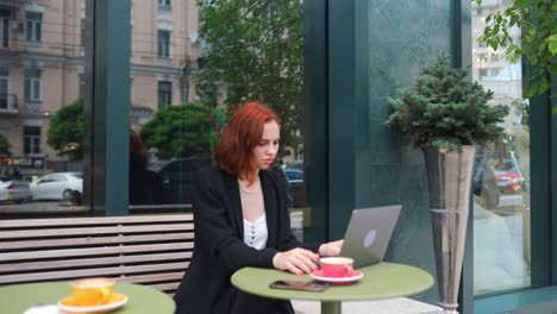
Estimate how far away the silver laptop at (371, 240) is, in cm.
191.6
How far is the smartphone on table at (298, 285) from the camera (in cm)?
165.7
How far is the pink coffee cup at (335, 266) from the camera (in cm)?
174.6
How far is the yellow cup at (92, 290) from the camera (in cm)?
143.0
